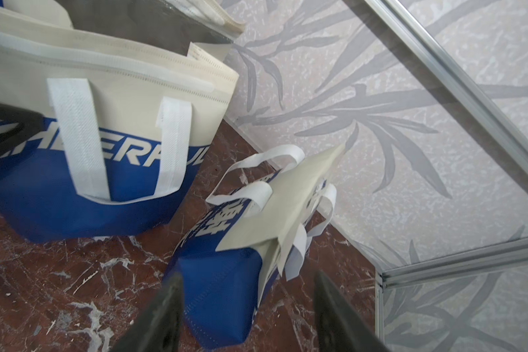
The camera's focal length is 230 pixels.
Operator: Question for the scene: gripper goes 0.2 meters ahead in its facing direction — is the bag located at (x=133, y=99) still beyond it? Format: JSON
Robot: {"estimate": false}
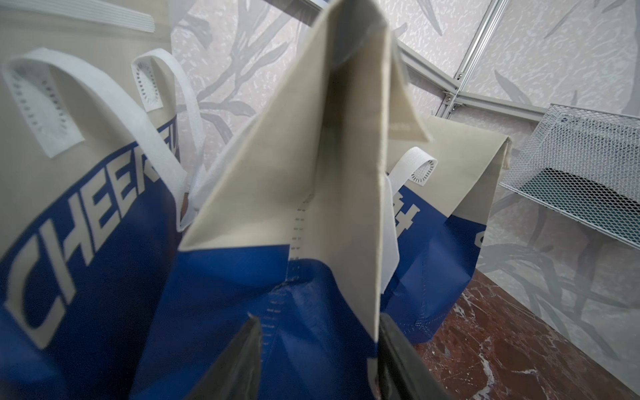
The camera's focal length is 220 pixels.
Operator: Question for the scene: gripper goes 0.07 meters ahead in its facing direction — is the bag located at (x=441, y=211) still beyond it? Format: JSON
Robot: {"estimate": true}
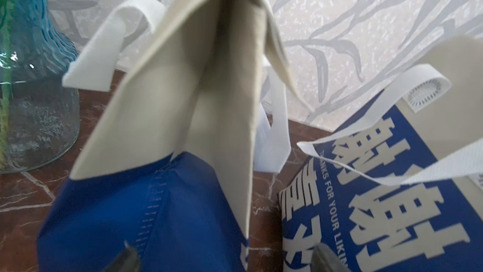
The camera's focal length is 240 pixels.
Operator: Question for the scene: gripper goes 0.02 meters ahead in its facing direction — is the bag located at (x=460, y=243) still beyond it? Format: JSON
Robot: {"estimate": true}
